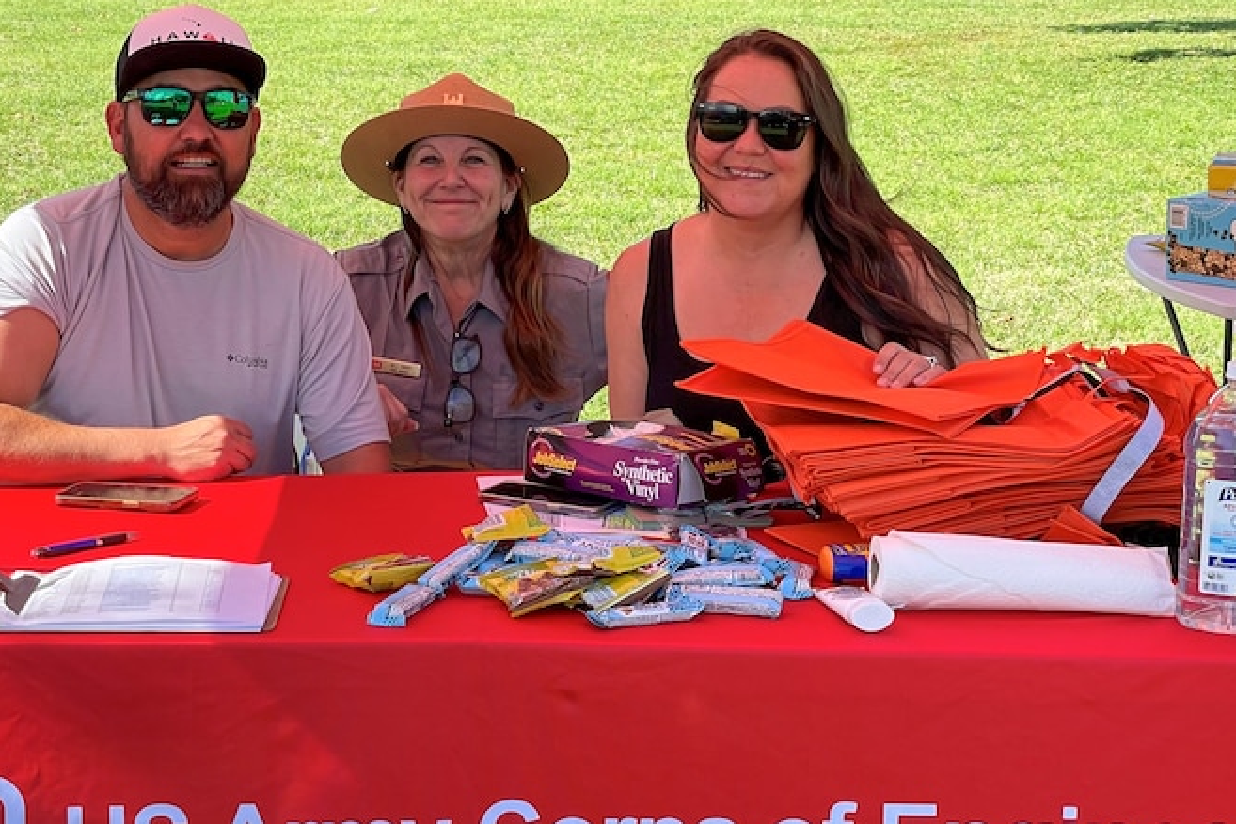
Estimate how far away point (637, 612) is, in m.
2.141
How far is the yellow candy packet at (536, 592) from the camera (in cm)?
219.9
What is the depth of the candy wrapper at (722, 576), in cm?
223.8
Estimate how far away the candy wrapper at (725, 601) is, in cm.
217.6
